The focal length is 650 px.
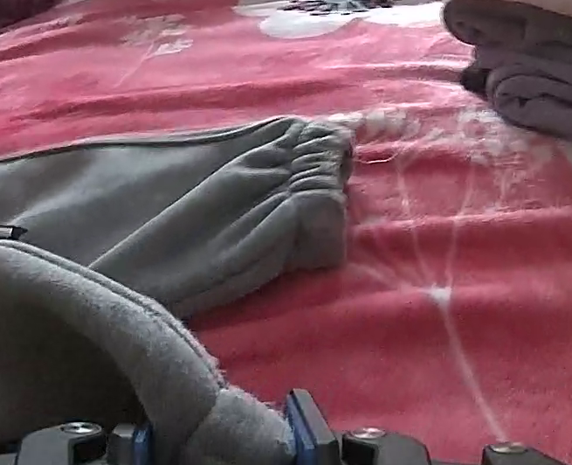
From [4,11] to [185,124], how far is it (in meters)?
0.542

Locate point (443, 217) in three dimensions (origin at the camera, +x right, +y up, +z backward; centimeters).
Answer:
(7.2, 0.7, -29.0)

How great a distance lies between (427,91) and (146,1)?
0.429m

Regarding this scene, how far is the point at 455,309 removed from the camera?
24.5cm

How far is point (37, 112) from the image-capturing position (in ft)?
1.532

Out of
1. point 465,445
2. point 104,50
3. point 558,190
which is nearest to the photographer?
point 465,445

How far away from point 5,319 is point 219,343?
0.396 feet

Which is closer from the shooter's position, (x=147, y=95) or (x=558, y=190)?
(x=558, y=190)

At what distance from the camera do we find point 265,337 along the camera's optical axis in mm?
248

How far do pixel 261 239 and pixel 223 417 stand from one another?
148 mm

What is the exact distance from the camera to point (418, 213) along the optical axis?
0.300 m

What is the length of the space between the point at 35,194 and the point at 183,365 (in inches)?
10.16

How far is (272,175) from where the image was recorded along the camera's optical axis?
29.2cm

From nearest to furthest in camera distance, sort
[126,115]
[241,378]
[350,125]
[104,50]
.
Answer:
1. [241,378]
2. [350,125]
3. [126,115]
4. [104,50]

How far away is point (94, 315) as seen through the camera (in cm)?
12.8

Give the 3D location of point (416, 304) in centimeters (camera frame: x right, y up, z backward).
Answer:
(5.1, -2.8, -25.0)

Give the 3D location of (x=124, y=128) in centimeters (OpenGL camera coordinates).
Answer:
(-10.5, 6.8, -41.0)

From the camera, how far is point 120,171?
345 millimetres

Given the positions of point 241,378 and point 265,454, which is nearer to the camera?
point 265,454

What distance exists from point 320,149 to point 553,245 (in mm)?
114

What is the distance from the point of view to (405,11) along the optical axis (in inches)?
21.90

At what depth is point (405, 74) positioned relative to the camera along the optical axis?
42.9cm

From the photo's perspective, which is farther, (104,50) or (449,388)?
(104,50)
